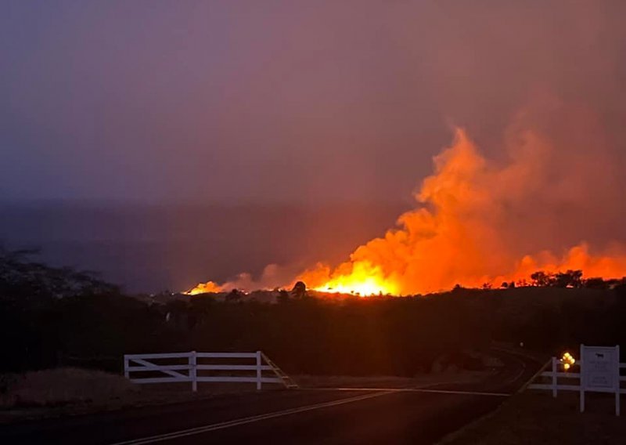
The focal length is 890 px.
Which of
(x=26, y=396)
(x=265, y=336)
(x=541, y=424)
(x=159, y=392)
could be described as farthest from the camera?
(x=265, y=336)

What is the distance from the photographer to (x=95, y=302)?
5009 centimetres

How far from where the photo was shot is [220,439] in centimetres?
1446

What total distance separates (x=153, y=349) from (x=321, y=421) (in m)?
33.0

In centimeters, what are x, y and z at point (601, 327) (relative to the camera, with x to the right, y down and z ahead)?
(2035, 743, 6312)

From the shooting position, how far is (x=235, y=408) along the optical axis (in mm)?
19922

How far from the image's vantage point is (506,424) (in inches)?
697

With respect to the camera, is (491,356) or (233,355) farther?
(491,356)

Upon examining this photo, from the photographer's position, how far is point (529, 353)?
7675cm

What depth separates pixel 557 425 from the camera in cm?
1817

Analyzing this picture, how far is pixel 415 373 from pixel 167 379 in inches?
1101

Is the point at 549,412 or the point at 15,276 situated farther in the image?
the point at 15,276

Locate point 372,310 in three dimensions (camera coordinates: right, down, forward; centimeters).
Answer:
(440, 647, 6575)

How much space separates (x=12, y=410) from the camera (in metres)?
19.4

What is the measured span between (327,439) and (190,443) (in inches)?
90.7

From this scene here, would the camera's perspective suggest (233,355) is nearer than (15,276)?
Yes

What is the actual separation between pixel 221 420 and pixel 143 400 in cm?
516

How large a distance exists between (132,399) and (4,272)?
1433cm

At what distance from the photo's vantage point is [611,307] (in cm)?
7206

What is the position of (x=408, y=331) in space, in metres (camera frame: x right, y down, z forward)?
(6.61, 7.54, 62.19)

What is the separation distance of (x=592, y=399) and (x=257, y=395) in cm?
1077

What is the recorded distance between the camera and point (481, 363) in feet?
193

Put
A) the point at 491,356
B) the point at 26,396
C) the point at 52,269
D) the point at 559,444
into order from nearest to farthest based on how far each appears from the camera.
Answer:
the point at 559,444
the point at 26,396
the point at 52,269
the point at 491,356
